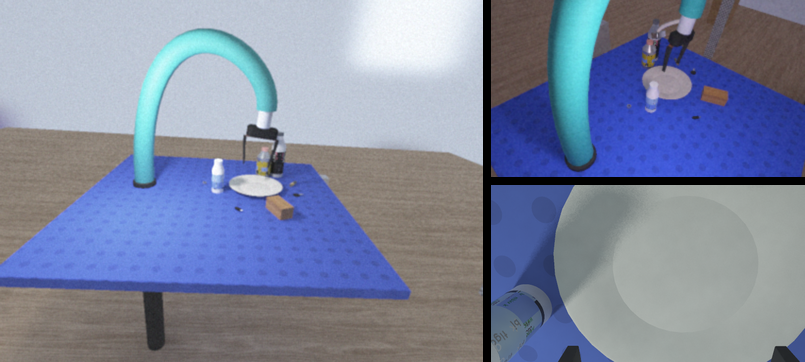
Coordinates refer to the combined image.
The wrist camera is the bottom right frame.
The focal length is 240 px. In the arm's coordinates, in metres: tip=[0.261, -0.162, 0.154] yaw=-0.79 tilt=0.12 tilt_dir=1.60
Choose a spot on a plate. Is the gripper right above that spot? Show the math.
Plate: pixel (684, 270)
Spot straight below the gripper: (675, 279)
Offset right in the image ≈ 0.007 m
Offset up in the image ≈ 0.009 m
Image right, in the arm's axes = (cos(yaw), sin(yaw)) = (cos(-0.79), sin(-0.79)) = (0.704, -0.710)
Image up, in the arm's axes = (-sin(yaw), cos(yaw)) = (0.710, 0.704)
Move = offset right × image right + offset up × image up = 0.007 × (0.704, -0.710) + 0.009 × (0.710, 0.704) = (0.011, 0.001) m
Target = tip + move = (0.261, -0.162) + (0.011, 0.001) = (0.272, -0.161) m
Distance to move = √(0.011² + 0.001²) = 0.011 m
Lined up (within 0.02 m)? 0.011 < 0.02, so yes
